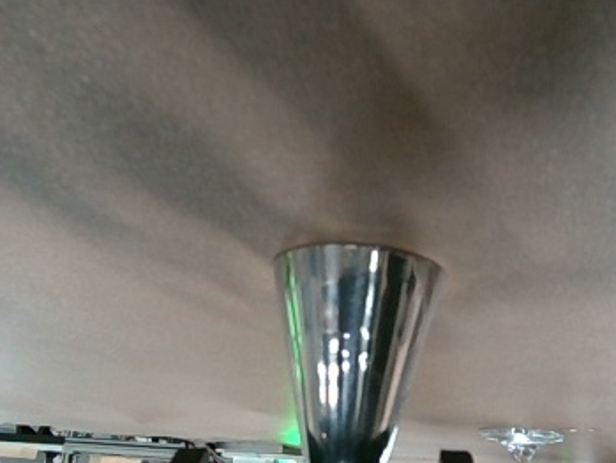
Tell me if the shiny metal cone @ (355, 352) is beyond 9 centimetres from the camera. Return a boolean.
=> True
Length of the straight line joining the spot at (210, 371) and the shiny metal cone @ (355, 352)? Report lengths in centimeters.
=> The vector from the spot at (210, 371) to the shiny metal cone @ (355, 352) has a length of 19.7 centimetres.
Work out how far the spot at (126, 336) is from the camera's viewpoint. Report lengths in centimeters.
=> From the viewpoint of this photo, the spot at (126, 336) is 25.8 centimetres away.
